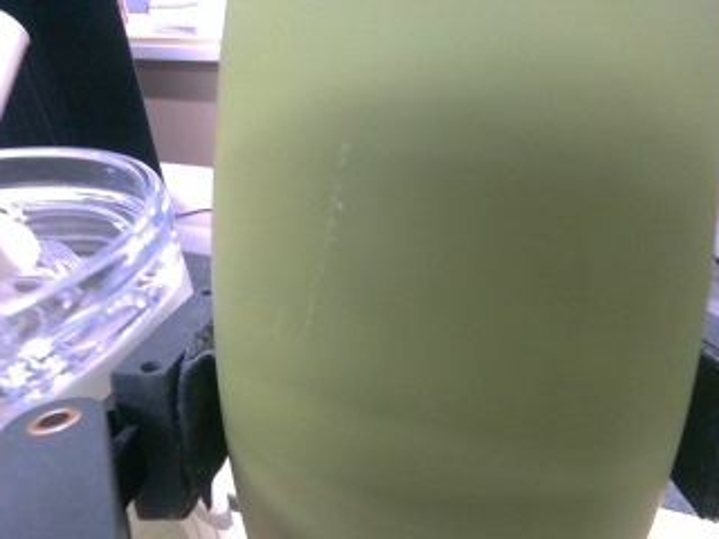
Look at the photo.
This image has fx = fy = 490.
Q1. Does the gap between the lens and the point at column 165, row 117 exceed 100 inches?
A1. no

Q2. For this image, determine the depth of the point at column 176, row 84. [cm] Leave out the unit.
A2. 147.2

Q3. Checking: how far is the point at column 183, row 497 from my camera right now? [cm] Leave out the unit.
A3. 7.5

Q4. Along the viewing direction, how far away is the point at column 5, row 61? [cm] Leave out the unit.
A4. 12.8

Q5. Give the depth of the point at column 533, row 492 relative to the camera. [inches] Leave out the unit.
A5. 2.3

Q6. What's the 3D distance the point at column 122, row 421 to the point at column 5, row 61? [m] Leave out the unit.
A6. 0.109

